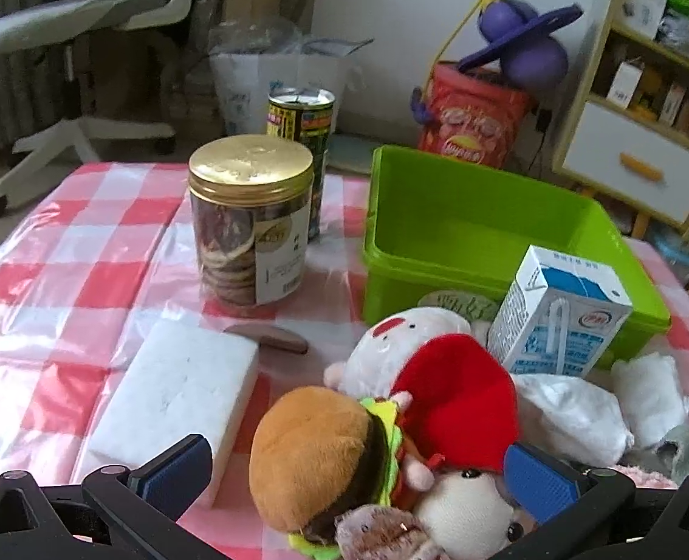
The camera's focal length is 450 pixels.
> Checking: how far is pixel column 425, row 397 from my camera right now? Give it in cm. Number only.
21.5
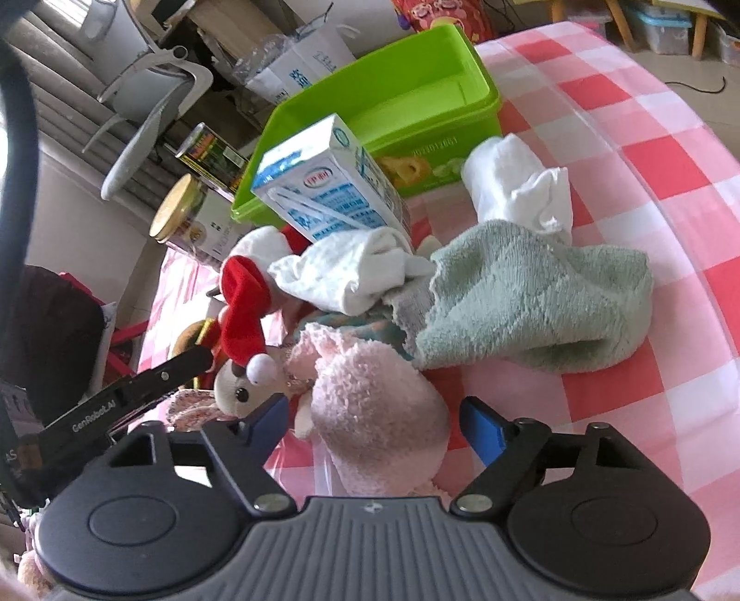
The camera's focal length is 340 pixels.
> Checking: how far is pixel column 106, row 488 from my camera right now? Give it in cm. Number only.
4.7
